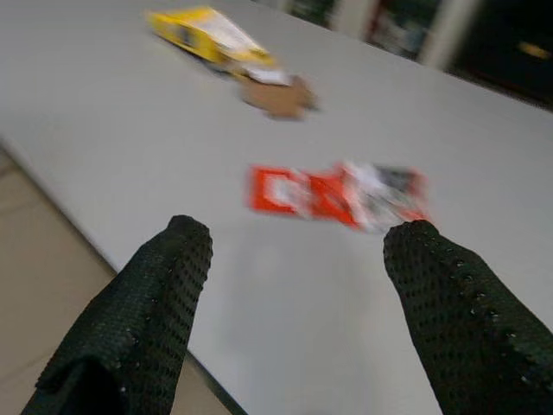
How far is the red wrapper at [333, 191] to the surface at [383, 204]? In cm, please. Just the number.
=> 4.6
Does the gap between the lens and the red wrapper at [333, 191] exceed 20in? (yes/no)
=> No
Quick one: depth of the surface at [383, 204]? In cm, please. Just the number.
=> 30.6
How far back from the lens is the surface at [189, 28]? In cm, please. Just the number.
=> 47.8
